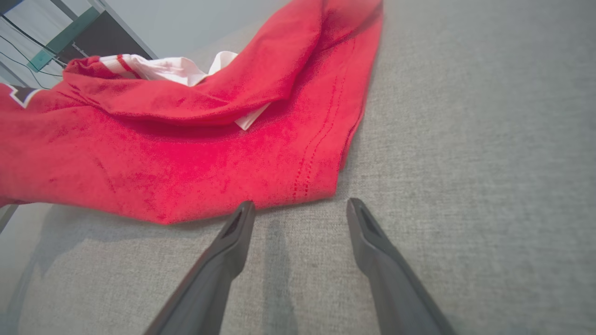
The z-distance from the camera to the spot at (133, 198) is 14.3 centimetres.
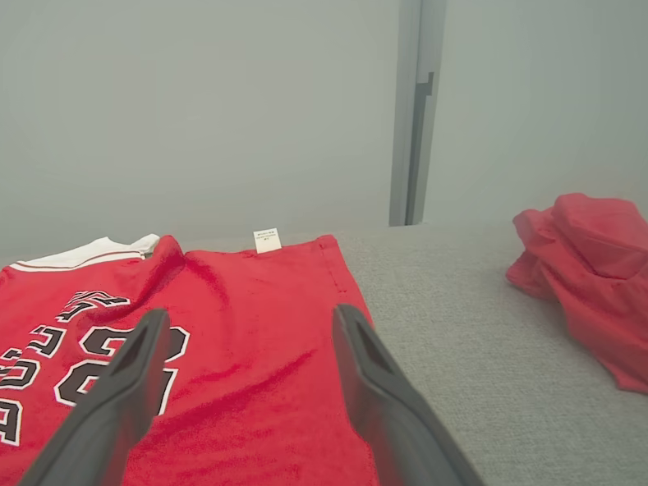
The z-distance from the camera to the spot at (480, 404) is 24.3 centimetres.
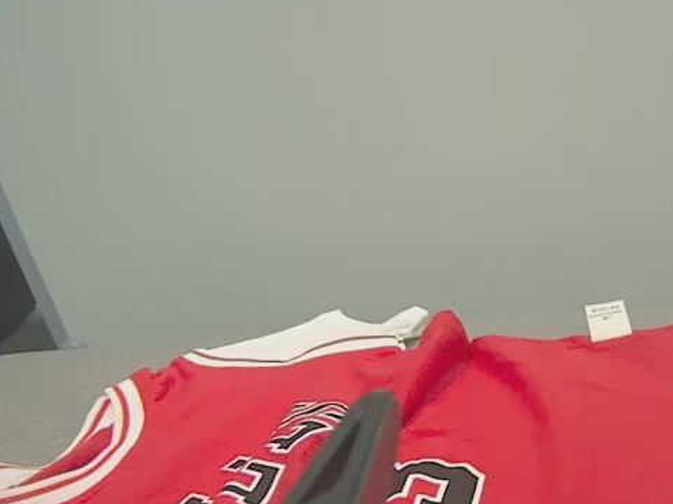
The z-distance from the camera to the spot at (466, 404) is 36.6 centimetres.
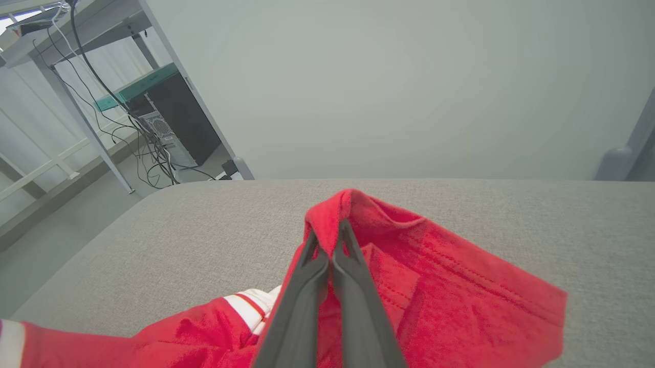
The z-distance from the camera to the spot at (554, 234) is 20.7 centimetres.
